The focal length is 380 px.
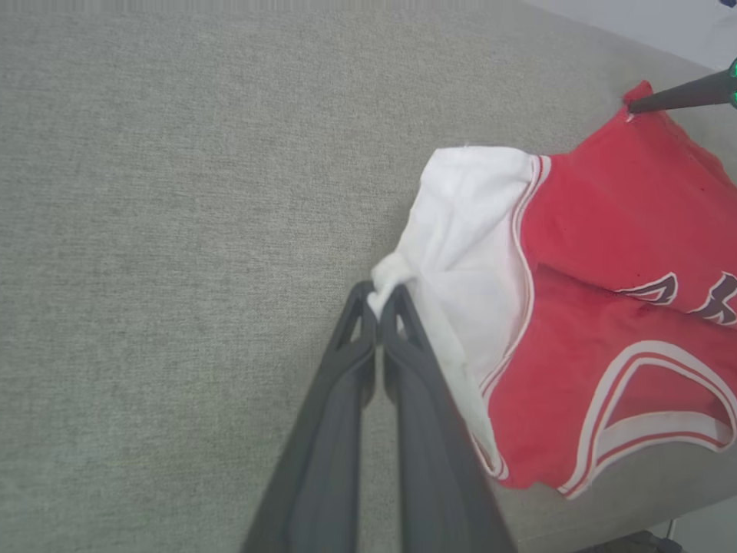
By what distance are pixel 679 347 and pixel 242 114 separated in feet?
1.048

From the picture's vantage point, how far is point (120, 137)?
19.9 cm

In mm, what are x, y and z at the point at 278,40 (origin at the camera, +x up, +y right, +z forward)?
(163, -62, 256)

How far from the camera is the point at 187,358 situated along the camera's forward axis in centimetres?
17.4

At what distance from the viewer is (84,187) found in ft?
0.608

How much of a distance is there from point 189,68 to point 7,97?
0.304ft

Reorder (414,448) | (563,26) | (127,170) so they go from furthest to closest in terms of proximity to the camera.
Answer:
(563,26) → (127,170) → (414,448)

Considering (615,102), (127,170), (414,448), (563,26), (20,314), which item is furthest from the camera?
(563,26)

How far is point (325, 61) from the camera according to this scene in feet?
0.847

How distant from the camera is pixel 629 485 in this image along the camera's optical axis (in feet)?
0.722

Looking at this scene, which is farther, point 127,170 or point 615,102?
point 615,102

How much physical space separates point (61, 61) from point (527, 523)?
1.189 feet

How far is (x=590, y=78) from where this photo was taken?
340 mm

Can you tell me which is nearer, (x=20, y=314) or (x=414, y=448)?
(x=414, y=448)

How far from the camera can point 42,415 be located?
0.511 feet

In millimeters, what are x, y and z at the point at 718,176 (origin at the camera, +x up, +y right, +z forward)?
(95, 334, 323)

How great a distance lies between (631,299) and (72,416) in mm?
306

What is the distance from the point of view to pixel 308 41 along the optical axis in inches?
10.34

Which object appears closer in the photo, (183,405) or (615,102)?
(183,405)

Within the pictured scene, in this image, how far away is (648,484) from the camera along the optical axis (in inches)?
8.83

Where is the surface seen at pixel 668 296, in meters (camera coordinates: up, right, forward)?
(-0.013, 0.190, 0.222)

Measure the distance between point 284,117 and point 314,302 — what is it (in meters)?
0.117

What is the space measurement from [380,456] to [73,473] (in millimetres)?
128
